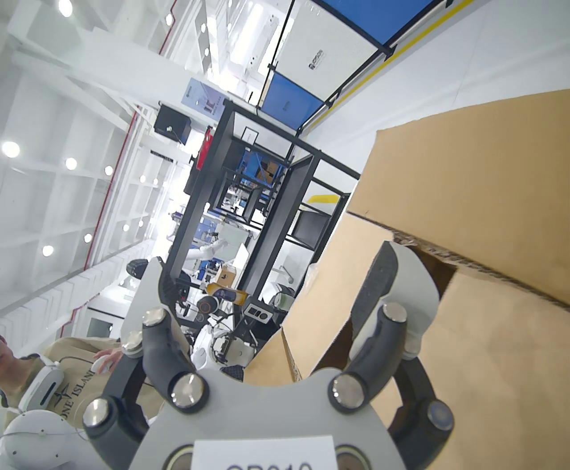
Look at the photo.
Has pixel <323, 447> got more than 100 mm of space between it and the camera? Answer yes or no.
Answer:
No.
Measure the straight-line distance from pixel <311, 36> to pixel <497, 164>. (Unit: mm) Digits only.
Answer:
2919
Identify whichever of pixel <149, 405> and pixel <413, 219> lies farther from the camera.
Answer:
pixel <149, 405>
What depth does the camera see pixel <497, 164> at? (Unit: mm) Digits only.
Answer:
143
